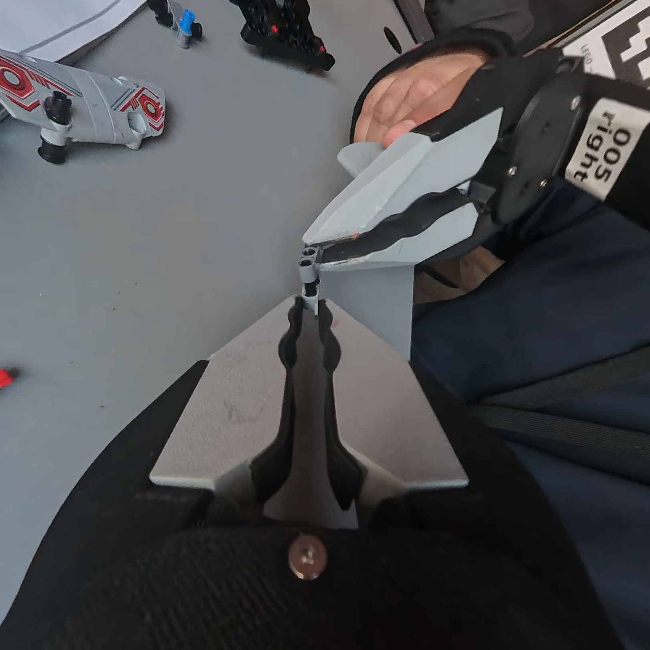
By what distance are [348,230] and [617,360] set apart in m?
0.21

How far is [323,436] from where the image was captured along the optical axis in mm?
163

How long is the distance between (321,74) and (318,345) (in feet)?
0.78

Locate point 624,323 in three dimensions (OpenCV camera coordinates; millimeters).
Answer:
(200, 0, 228)

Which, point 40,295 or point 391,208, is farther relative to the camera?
point 391,208

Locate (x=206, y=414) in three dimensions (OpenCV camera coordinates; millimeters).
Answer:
(-29, 22, 76)

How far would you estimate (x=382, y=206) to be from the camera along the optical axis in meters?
0.14

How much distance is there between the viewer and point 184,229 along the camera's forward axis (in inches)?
5.73

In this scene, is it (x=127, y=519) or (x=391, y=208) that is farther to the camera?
(x=391, y=208)

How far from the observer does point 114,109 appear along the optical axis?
0.13 metres

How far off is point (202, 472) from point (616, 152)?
0.22 m

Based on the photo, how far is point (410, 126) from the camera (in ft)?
0.52

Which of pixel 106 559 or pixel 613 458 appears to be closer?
pixel 106 559

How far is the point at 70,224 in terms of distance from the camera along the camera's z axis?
0.12 meters

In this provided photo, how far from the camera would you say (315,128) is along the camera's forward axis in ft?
0.80

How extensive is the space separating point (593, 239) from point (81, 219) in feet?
1.10

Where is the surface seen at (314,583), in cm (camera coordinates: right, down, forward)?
(-0.2, 3.8, 4.6)

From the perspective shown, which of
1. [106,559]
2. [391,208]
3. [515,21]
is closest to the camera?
[106,559]

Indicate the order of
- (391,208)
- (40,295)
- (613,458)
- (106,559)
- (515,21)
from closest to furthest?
(106,559) → (40,295) → (391,208) → (613,458) → (515,21)

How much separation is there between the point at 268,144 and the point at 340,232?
0.343ft

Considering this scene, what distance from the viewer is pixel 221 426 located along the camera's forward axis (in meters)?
0.07

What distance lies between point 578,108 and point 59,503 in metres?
0.27

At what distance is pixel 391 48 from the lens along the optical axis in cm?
40.4
